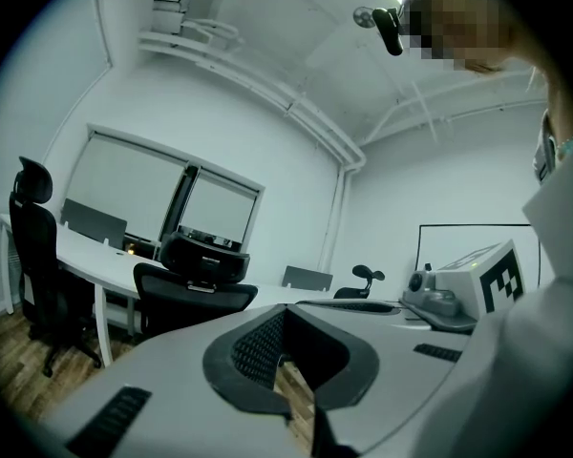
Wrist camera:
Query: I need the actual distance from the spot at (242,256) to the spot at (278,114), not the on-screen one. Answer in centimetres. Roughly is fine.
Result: 197 centimetres
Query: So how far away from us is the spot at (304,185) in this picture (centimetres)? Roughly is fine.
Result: 180 centimetres
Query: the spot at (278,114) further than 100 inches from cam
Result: No
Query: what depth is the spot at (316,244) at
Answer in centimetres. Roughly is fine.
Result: 189 centimetres
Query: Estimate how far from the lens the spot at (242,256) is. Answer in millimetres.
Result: 523 millimetres
